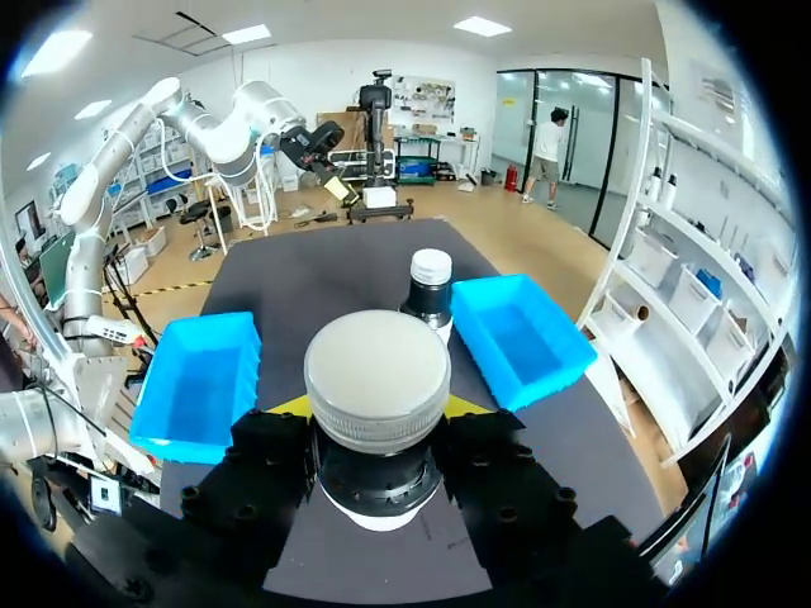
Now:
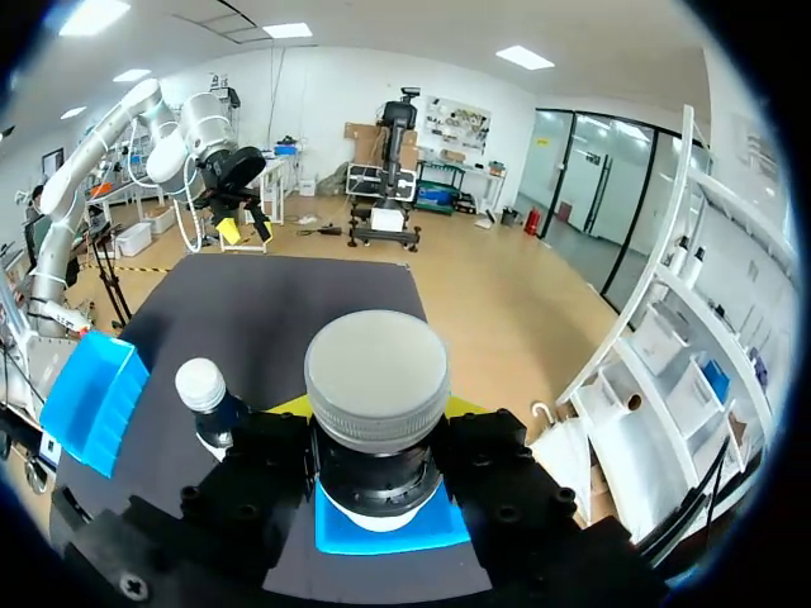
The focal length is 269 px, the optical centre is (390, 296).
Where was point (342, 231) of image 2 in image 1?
[338, 215]
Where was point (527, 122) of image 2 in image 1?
[491, 85]
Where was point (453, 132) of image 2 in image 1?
[421, 106]
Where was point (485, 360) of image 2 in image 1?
hidden
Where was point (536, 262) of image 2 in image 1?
[522, 215]
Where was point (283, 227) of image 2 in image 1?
[279, 223]
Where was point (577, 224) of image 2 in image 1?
[554, 175]
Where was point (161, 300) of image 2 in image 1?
[232, 281]
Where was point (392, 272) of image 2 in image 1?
[434, 224]
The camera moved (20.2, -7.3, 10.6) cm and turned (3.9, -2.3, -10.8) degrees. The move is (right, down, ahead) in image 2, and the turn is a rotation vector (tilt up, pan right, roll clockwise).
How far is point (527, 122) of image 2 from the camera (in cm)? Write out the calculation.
Match in image 1: (491, 85)
Lens distortion: too large to triangulate
Estimated depth ≈ 357.3 cm
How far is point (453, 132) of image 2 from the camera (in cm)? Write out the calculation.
Match in image 1: (421, 106)
Lens distortion: too large to triangulate
Estimated depth ≈ 372.3 cm
